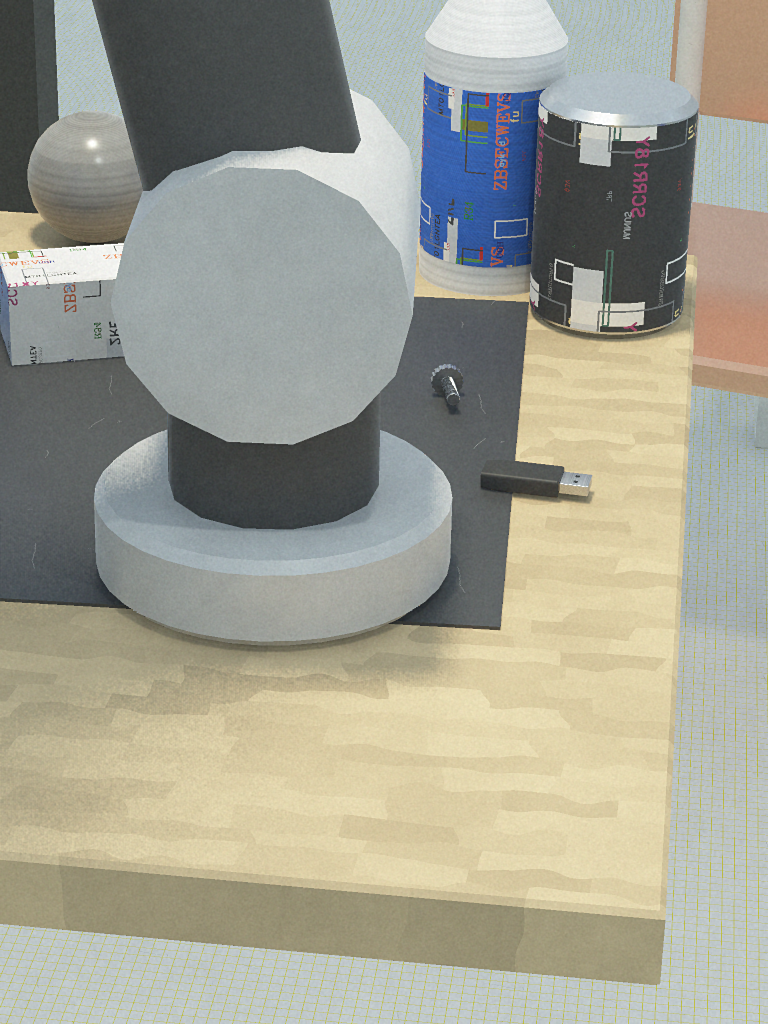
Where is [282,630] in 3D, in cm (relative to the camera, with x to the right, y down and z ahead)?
(-3.7, 4.3, 91.9)

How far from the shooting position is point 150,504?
94.9 cm

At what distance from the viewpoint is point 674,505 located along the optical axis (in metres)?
1.039

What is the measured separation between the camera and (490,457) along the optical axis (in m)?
1.073

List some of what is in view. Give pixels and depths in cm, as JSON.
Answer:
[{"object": "can", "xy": [612, 204], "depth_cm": 116.2}, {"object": "ball", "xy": [85, 177], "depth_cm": 125.5}]

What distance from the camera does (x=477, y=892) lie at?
2.597 feet

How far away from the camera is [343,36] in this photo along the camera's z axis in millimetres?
4894

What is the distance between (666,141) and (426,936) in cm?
48.2

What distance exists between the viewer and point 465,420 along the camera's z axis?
1107 mm

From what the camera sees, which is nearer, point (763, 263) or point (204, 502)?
point (204, 502)

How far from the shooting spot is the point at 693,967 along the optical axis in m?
2.259

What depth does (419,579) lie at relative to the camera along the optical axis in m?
0.942

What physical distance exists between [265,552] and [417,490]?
77 millimetres

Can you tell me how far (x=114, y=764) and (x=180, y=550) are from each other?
0.096m

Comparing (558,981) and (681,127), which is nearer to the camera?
(681,127)

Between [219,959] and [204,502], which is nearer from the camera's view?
[204,502]

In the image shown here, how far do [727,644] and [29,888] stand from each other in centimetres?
203.6

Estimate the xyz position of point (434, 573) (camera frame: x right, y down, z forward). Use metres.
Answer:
(0.019, 0.023, 0.952)
